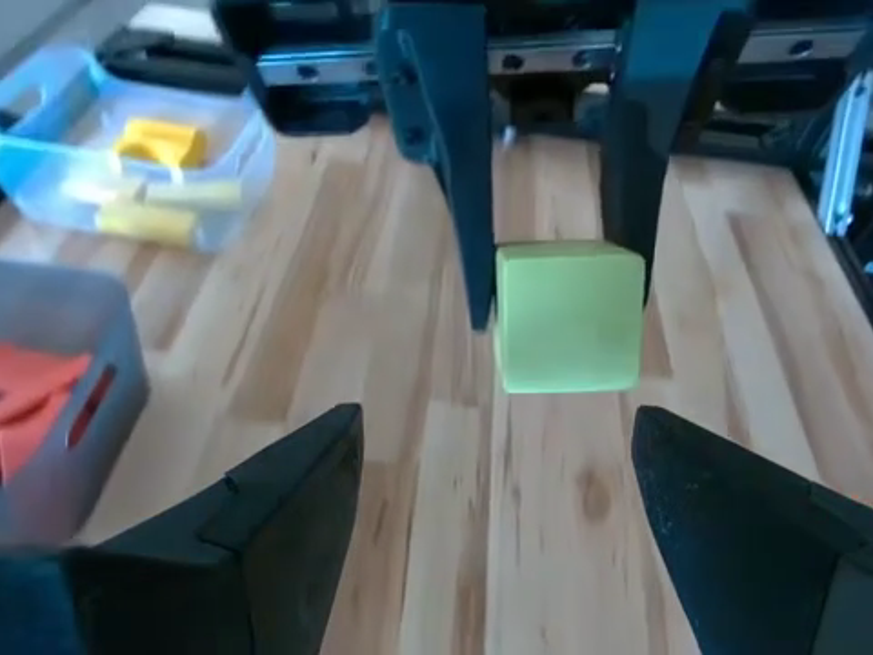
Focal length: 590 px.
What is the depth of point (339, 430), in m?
0.092
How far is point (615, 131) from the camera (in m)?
0.147
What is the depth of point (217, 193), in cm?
43.7
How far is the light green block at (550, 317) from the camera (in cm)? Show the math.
Real span ~ 2.6 cm
Endpoints: (497, 317), (642, 317)
Span in the image = 642 - 497 = 145 px
Depth = focal length * real span / span in the image = 590 * 2.6 / 145 = 10.6 cm
